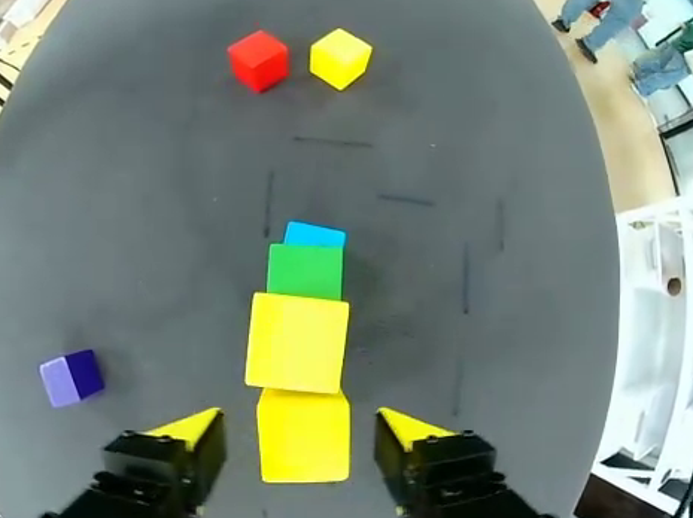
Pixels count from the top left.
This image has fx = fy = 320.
Input: Does a push to the left in the image carry the yellow cube seen at (x=295, y=334) away from or toward the purple cube seen at (x=70, y=377)?
Output: Toward
Input: Suppose the green cube seen at (x=309, y=273) was accidentally set down in the purple cube seen at (x=70, y=377)'s spot. To return it, should it go right or left in this view?
Output: Right
Input: Suppose the yellow cube seen at (x=295, y=334) and the red cube seen at (x=260, y=57) were shifted, keeping their distances from the camera, so it looked straight through both. Which would be at the back, the red cube seen at (x=260, y=57) or the yellow cube seen at (x=295, y=334)?
Output: The red cube
